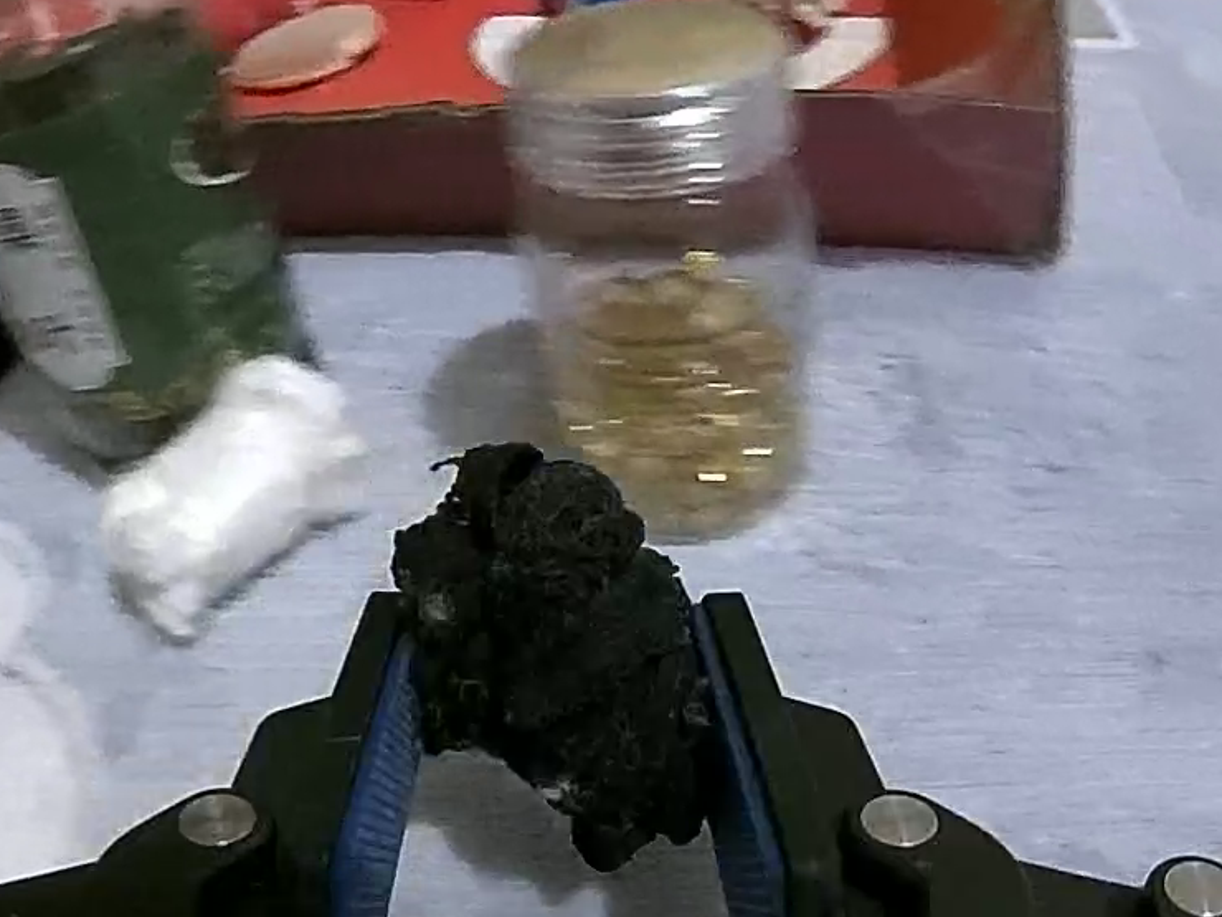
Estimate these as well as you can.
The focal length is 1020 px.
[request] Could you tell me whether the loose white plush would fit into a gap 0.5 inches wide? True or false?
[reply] False
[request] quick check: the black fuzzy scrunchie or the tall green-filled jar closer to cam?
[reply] black fuzzy scrunchie
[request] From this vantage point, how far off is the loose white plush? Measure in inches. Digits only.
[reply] 6
